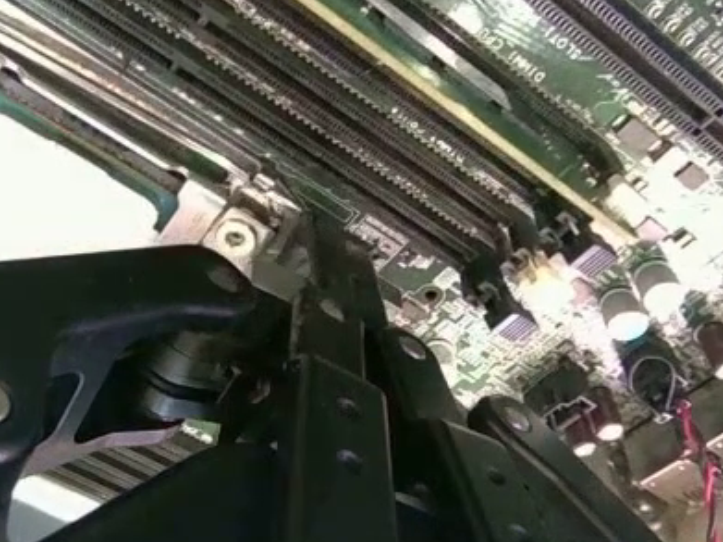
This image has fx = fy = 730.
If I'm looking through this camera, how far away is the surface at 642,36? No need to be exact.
It's 12 cm away.

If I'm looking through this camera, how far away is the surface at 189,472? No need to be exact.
It's 8 cm away.

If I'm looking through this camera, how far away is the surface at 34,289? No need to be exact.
It's 8 cm away.

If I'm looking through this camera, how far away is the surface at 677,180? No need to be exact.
It's 15 cm away.

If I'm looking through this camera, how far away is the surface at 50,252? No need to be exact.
It's 15 cm away.

